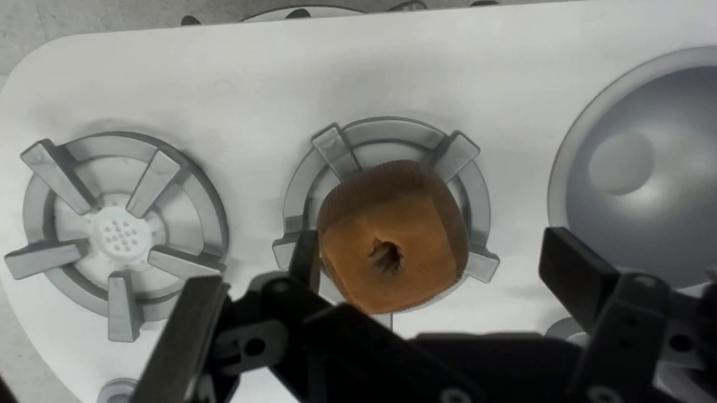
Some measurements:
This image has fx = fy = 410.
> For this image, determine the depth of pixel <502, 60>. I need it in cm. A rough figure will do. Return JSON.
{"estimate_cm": 24}
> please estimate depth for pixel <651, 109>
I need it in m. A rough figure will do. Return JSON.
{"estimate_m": 0.24}
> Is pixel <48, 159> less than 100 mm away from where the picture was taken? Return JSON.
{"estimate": false}
